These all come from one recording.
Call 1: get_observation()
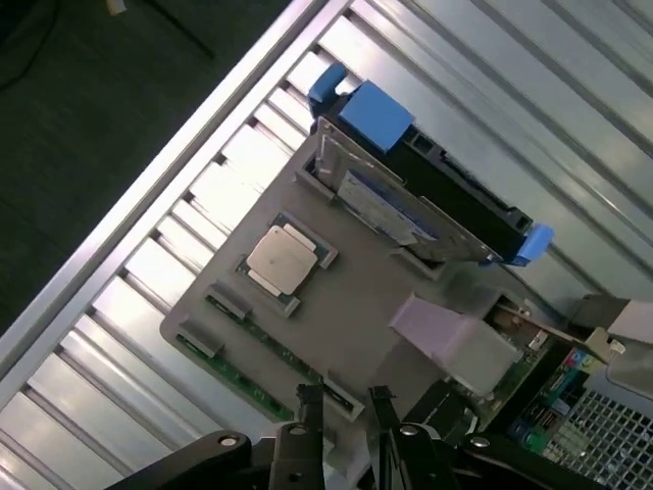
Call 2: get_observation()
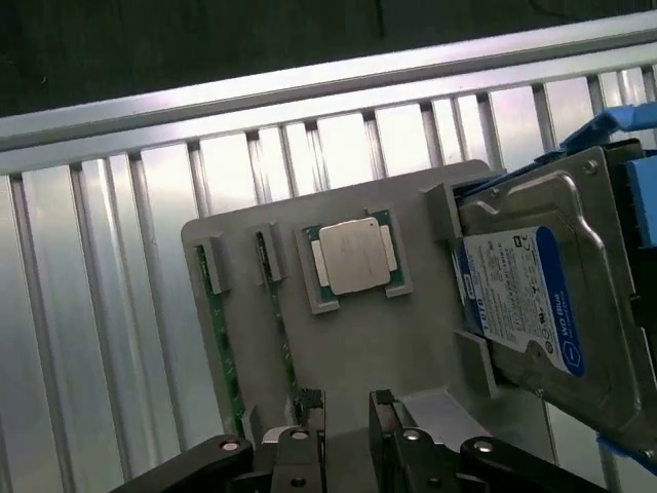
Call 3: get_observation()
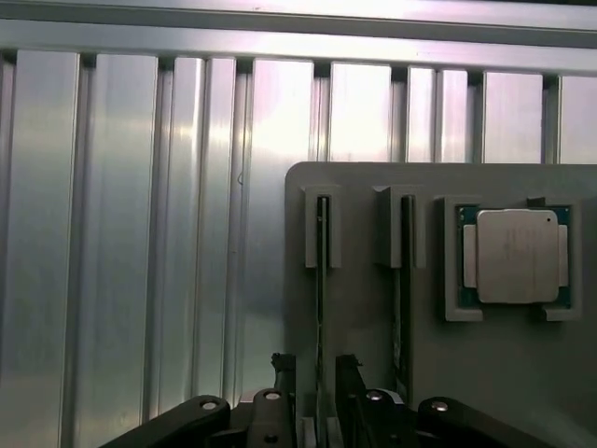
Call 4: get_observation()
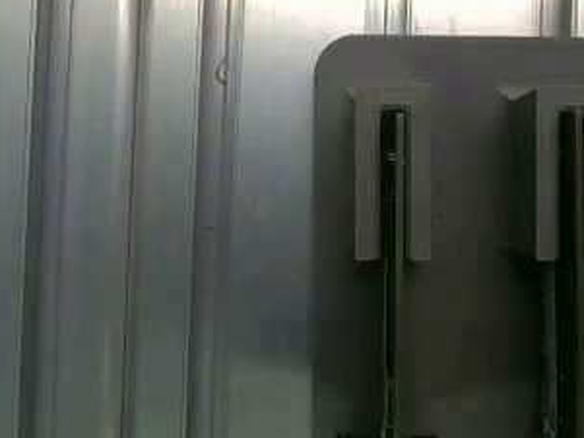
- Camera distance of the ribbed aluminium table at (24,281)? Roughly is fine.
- 19cm.
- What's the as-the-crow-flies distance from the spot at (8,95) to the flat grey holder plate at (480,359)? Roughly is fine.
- Best guess: 13cm.
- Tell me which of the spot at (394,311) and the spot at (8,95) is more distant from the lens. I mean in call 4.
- It would be the spot at (8,95).
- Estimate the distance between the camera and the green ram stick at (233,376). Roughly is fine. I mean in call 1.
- Close to 30cm.
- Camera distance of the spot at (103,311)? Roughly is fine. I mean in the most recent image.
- 18cm from the camera.
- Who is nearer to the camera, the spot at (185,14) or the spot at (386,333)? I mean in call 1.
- The spot at (386,333) sits closer.
